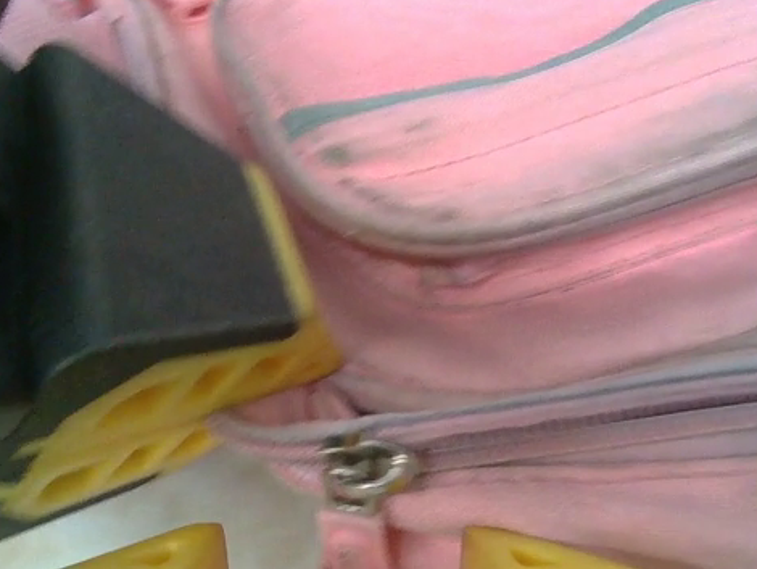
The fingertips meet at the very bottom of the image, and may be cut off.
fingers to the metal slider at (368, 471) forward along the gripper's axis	16 mm
